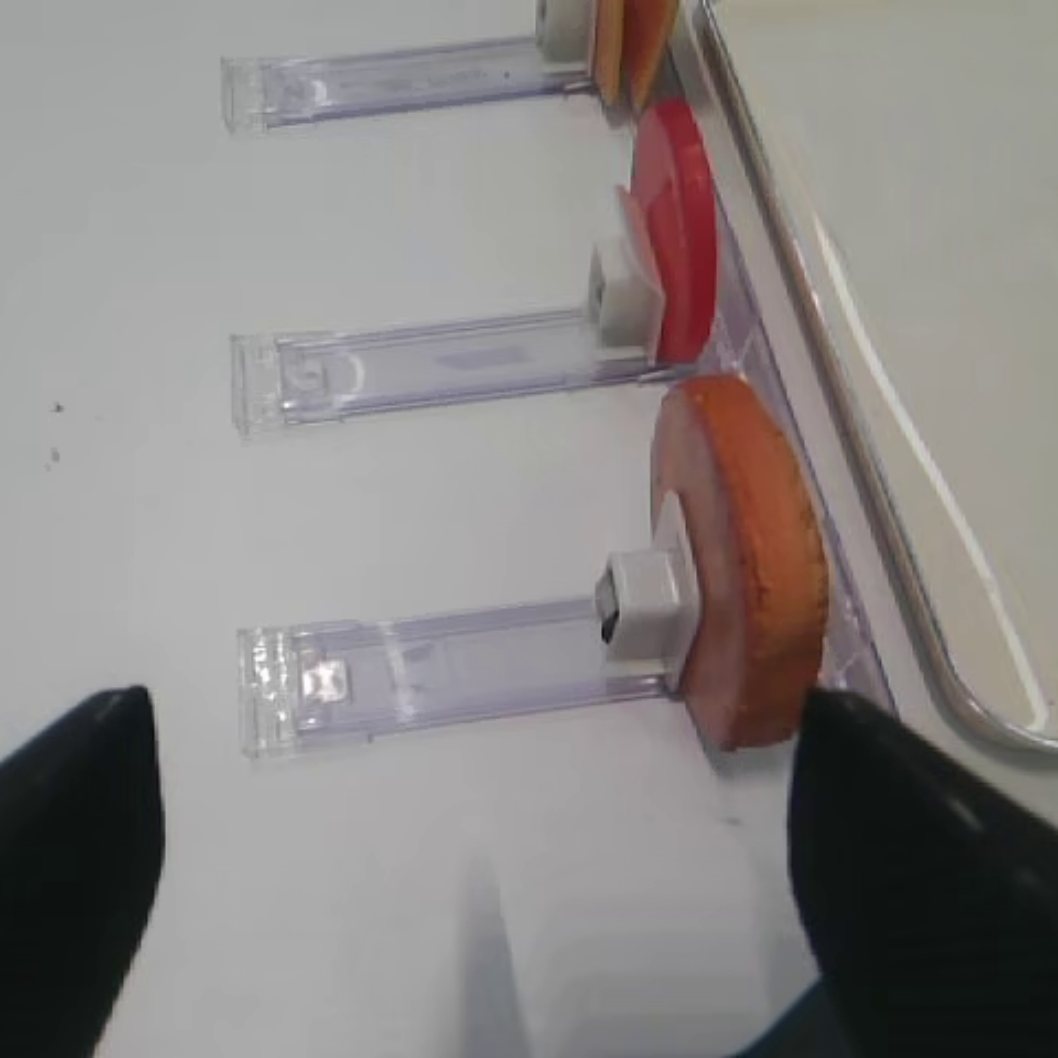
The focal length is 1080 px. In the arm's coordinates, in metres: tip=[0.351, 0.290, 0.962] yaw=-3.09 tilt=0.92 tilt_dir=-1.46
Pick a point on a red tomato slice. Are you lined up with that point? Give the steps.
Red tomato slice: at (677, 232)
Where the gripper would land, going straight down: (518, 966)
Gap right in the picture ~ 0.056 m
Gap up in the picture ~ 0.194 m
Picture right, in the arm's axes = (cos(yaw), sin(yaw)) = (cos(-3.09), sin(-3.09)) = (-0.999, -0.052)
Picture up, in the arm's axes = (-sin(yaw), cos(yaw)) = (0.052, -0.999)
Move = gap right * picture right + gap up * picture up = 0.056 * (-0.999, -0.052) + 0.194 * (0.052, -0.999) = (-0.046, -0.197) m
Goal = tip + move = (0.351, 0.290) + (-0.046, -0.197) = (0.305, 0.093) m
Length of the move = sqrt((-0.046)**2 + (-0.197)**2) = 0.202 m
Lined up (within 0.02 m)? 0.202 >= 0.02, so no
